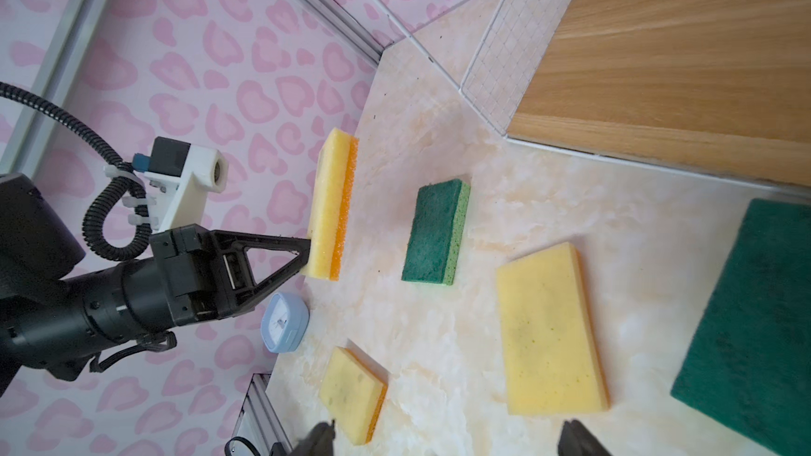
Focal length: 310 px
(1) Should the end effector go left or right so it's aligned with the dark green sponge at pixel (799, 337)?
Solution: Right.
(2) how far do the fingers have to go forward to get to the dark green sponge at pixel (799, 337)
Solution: 2.2 inches.
